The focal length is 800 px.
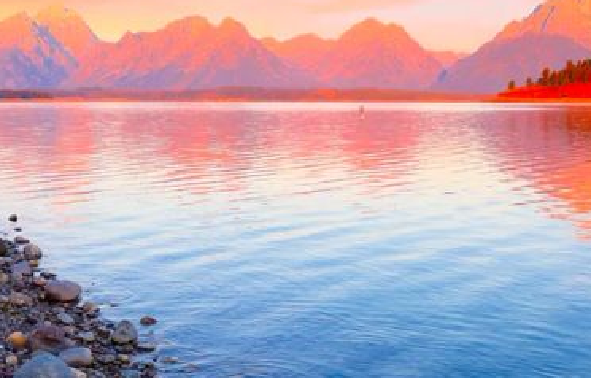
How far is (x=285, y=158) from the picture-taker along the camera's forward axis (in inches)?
2504

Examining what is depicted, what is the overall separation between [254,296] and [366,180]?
28.1m

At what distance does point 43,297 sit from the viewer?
62.8 ft

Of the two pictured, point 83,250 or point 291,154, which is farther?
point 291,154

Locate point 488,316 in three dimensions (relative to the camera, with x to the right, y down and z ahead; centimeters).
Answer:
(454, 301, 1887)

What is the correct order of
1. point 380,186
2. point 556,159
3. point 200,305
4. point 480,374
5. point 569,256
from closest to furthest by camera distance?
point 480,374, point 200,305, point 569,256, point 380,186, point 556,159

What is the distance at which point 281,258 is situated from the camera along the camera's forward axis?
25.5m

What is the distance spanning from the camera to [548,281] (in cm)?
2217

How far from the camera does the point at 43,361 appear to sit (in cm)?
1180

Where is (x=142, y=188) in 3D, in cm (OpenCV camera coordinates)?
(-818, -3, 4289)

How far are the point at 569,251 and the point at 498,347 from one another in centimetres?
1068

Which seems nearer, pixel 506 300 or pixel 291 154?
pixel 506 300

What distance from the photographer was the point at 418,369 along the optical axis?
1549cm

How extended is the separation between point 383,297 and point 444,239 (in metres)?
8.88

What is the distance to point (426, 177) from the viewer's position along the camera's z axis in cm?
4988

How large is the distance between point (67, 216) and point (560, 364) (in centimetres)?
2293

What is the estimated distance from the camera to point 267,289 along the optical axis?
2147 centimetres

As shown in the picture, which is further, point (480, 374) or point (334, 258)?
point (334, 258)

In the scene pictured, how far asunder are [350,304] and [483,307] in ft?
10.7

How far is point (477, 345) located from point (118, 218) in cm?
1957

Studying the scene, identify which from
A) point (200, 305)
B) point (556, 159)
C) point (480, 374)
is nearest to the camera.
point (480, 374)

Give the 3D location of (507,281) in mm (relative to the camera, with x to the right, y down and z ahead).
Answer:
(5868, 2577, 22240)

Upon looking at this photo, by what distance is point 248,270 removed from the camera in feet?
77.7
